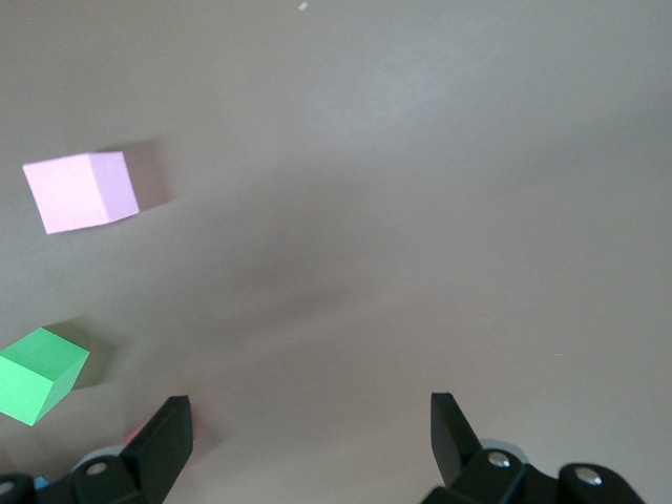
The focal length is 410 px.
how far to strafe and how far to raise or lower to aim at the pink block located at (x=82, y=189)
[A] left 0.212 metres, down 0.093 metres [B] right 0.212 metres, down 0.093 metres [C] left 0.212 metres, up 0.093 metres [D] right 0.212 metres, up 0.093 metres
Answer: C
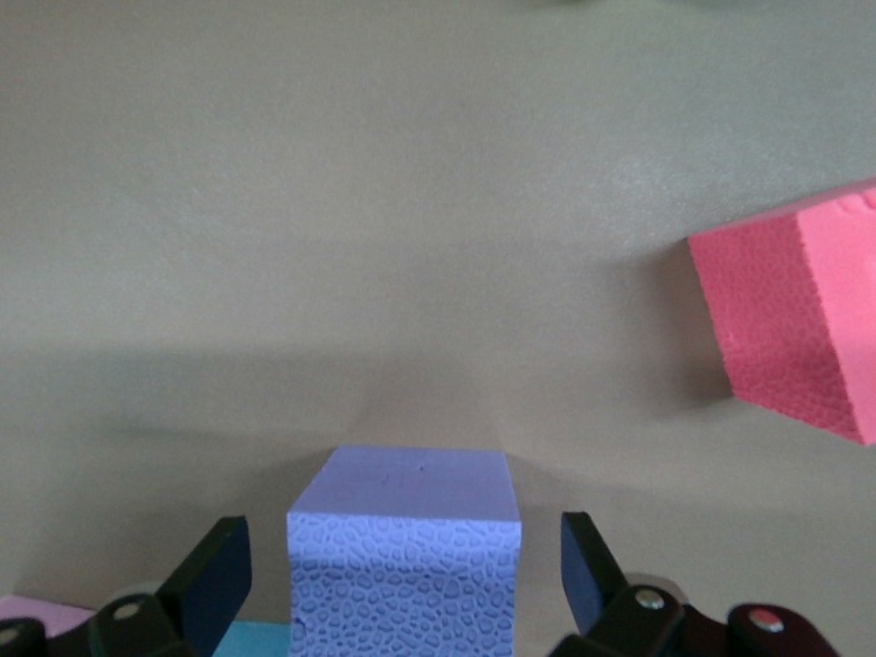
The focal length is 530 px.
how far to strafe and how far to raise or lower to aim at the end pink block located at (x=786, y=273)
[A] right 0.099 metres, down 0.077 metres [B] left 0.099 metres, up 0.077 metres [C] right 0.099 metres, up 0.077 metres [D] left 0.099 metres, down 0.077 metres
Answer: C
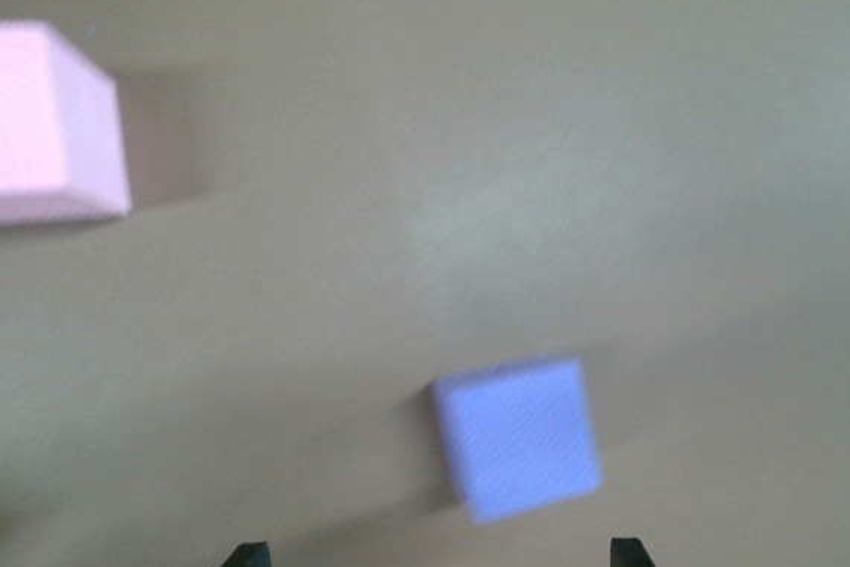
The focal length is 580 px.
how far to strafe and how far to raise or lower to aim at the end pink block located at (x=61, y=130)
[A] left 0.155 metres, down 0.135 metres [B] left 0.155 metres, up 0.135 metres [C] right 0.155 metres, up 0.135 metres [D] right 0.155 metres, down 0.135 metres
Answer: B
